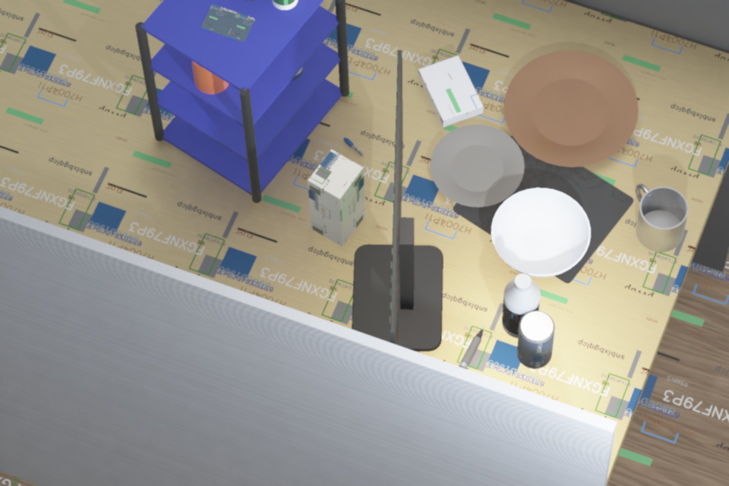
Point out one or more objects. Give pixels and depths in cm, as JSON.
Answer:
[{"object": "card", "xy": [228, 23], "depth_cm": 484.1}, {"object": "marker", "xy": [471, 350], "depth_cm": 496.9}]

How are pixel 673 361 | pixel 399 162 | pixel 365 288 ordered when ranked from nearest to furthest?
1. pixel 399 162
2. pixel 365 288
3. pixel 673 361

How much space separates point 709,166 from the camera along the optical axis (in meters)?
5.156

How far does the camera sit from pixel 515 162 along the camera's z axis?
5.152 metres

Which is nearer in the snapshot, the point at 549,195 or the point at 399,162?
the point at 399,162

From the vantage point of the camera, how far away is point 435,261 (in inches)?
199.29

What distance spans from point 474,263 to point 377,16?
58.4 centimetres

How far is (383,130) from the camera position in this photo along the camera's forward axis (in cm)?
520.5

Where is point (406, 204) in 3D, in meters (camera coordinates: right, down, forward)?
(0.081, -0.074, 5.130)

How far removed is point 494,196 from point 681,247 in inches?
14.55

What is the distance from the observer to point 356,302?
502.6 centimetres

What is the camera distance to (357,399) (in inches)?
187.23

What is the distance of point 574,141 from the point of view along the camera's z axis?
5.180 m

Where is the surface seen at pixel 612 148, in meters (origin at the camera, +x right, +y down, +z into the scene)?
(0.480, -0.183, 5.158)

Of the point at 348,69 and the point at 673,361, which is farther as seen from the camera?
the point at 673,361

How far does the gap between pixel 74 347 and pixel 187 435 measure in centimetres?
32.7

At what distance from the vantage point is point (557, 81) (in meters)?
5.242

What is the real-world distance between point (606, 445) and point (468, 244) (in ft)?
2.309
